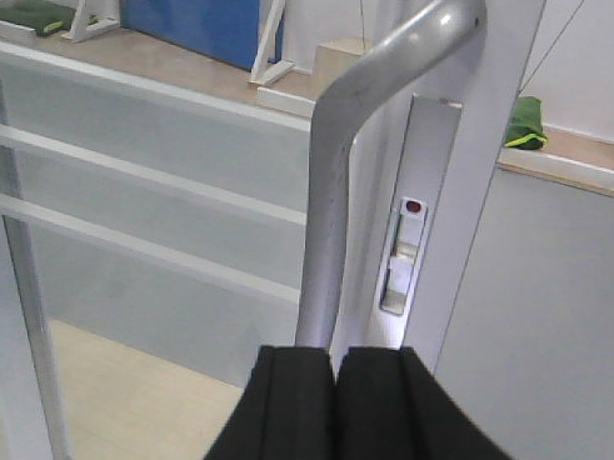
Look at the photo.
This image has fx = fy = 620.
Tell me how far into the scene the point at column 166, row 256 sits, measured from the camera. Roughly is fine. 48 centimetres
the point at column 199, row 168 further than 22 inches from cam no
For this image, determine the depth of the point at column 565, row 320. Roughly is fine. 177 centimetres
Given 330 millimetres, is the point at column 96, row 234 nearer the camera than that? no
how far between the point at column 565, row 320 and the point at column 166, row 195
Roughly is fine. 159 centimetres
